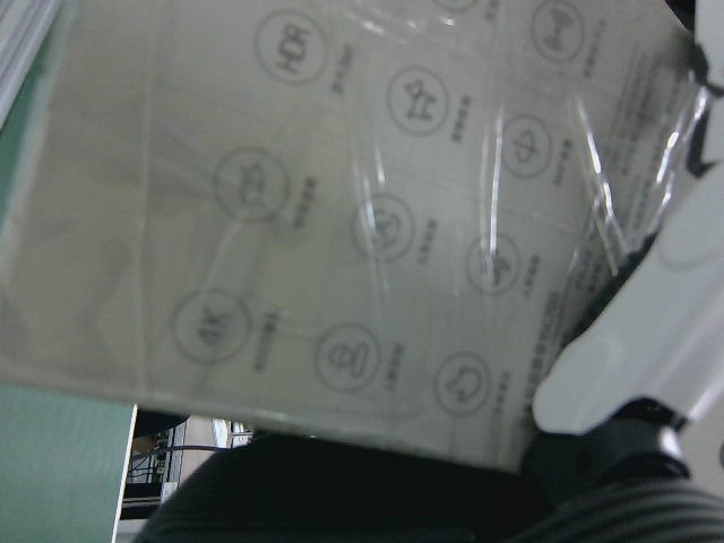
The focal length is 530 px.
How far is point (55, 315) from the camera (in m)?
0.072
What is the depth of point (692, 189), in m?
0.094
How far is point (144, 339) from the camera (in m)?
0.075
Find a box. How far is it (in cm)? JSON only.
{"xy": [339, 226], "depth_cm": 8.2}
